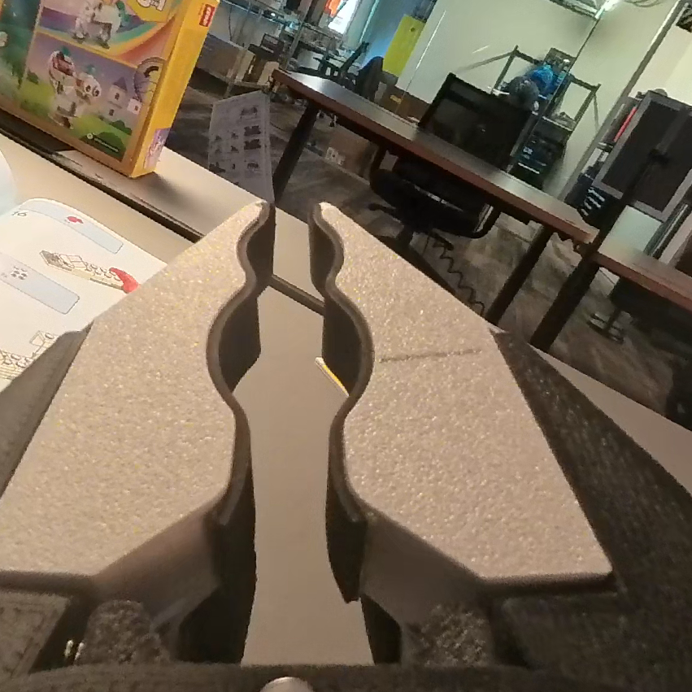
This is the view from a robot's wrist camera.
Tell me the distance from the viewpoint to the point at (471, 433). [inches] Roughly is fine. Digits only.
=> 3
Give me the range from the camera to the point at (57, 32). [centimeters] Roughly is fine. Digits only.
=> 43
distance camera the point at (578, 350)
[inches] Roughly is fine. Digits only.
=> 146
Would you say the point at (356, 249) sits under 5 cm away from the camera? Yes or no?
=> no
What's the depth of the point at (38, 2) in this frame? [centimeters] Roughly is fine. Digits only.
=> 42
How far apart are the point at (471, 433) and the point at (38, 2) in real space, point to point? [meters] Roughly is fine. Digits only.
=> 0.49
